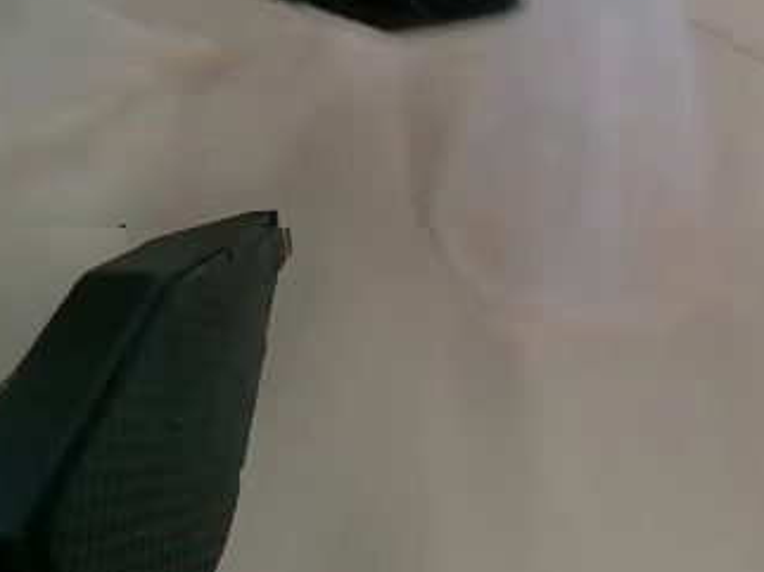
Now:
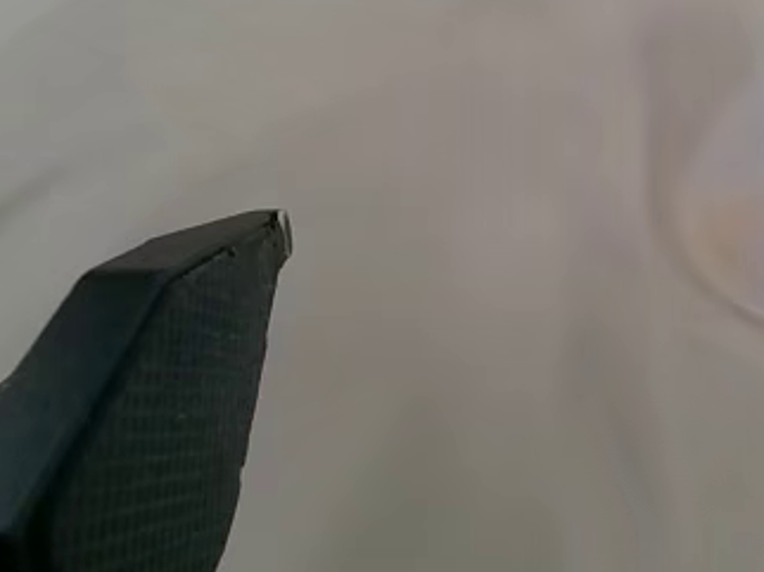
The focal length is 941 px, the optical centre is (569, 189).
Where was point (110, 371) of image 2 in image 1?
on the gripper
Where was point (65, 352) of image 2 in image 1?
on the gripper
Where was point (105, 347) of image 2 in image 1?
on the gripper
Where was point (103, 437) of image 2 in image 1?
on the gripper
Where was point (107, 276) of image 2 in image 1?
on the gripper
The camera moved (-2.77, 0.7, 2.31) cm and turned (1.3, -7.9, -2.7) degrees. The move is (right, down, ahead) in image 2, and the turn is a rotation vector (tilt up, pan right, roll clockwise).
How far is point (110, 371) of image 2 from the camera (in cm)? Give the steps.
Same point in image 1: it moves with the camera, so can't triangulate
Depth ≈ 6.4 cm
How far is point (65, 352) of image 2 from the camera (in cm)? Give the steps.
Same point in image 1: it moves with the camera, so can't triangulate
Depth ≈ 6.6 cm
